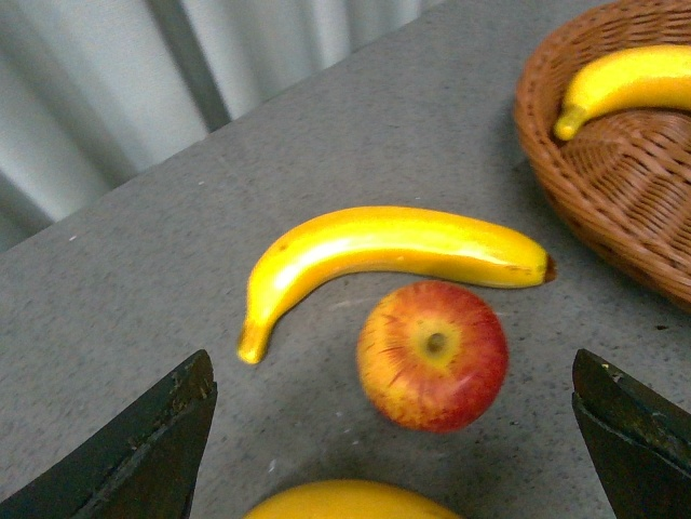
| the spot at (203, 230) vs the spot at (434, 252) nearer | the spot at (434, 252) |
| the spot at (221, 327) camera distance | 28 cm |
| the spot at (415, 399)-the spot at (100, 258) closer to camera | the spot at (415, 399) |
